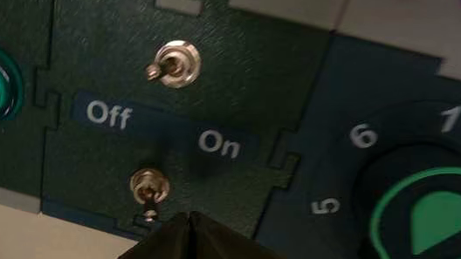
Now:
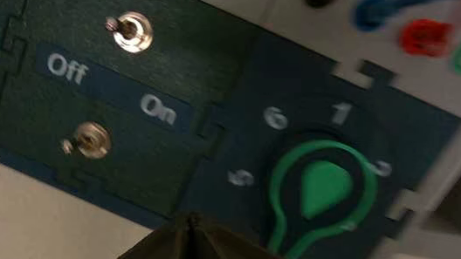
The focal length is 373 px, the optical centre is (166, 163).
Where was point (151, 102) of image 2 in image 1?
[210, 138]
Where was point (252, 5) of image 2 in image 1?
[322, 7]
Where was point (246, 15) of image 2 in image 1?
[315, 20]
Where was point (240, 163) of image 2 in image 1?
[323, 191]
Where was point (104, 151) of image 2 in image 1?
[163, 195]
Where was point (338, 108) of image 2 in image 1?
[448, 115]
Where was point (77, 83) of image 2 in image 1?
[122, 128]
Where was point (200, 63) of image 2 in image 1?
[262, 86]
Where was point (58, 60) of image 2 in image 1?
[97, 107]
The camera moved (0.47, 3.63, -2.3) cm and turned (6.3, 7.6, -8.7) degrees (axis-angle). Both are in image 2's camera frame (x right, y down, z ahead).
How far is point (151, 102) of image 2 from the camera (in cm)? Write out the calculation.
Same point in image 1: (210, 138)
Lens distortion: small
Without the rotation = (210, 138) rotated by (-6.3, -7.6, 8.7) degrees = (161, 182)
Disparity in y = 182 − 102 = 80 px
Pixels from centre = 182 − 163 = 19 px
Depth = (focal length × move down − pixels from centre × move ahead) ÷ disparity = (373 × 3.63 − 19 × (-2.3)) ÷ 80 = (1353.99 − (-43.7)) ÷ 80 = 1397.69 ÷ 80 = 17.5 cm
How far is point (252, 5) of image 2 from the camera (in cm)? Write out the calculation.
Same point in image 1: (322, 7)
Lens distortion: small
Without the rotation = (322, 7) rotated by (-6.3, -7.6, 8.7) degrees = (279, 79)
Disparity in y = 79 − 5 = 74 px
Pixels from centre = 79 − 163 = -84 px
Depth = (focal length × move down − pixels from centre × move ahead) ÷ disparity = (373 × 3.63 − (-84) × (-2.3)) ÷ 74 = (1353.99 − 193.2) ÷ 74 = 1160.79 ÷ 74 = 15.7 cm
